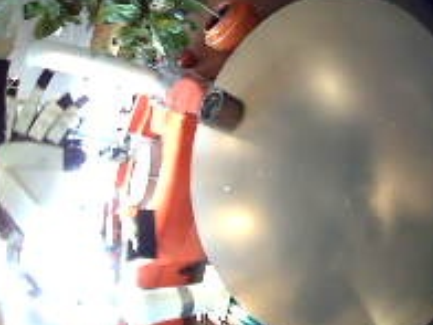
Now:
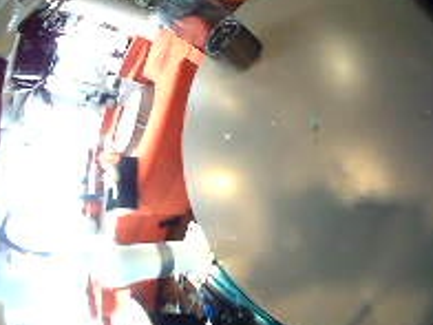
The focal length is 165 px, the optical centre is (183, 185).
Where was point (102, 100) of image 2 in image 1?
[115, 155]
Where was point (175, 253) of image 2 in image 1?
[194, 294]
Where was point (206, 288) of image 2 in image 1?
[226, 324]
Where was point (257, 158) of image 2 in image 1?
[253, 203]
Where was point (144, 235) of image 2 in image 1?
[165, 283]
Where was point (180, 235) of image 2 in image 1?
[198, 278]
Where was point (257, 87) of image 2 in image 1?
[247, 142]
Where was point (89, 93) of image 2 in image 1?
[101, 149]
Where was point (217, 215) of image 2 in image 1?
[227, 256]
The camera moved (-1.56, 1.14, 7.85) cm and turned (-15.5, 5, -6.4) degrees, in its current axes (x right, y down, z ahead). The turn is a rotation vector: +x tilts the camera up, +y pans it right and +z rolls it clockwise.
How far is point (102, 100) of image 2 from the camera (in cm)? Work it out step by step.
Match in image 1: (115, 155)
Lens distortion: too large to triangulate
Estimated depth ≈ 421.6 cm
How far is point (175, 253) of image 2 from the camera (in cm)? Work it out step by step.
Match in image 1: (194, 294)
Lens distortion: too large to triangulate
Estimated depth ≈ 42.5 cm
